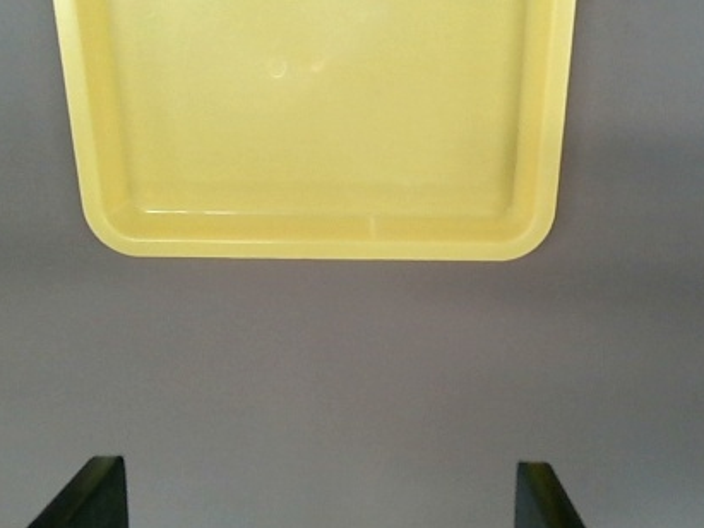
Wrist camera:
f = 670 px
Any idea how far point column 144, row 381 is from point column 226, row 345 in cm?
7.9 centimetres or so.

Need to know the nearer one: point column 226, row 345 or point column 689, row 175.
Point column 689, row 175 is the nearer one.

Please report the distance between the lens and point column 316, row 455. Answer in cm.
Close to 57.3 centimetres.

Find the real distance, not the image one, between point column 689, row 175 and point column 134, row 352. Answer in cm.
Best guess: 44.8 centimetres.

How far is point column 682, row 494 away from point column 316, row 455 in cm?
About 31.6 centimetres, straight-line.

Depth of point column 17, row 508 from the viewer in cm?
I'd say 61.1 centimetres.

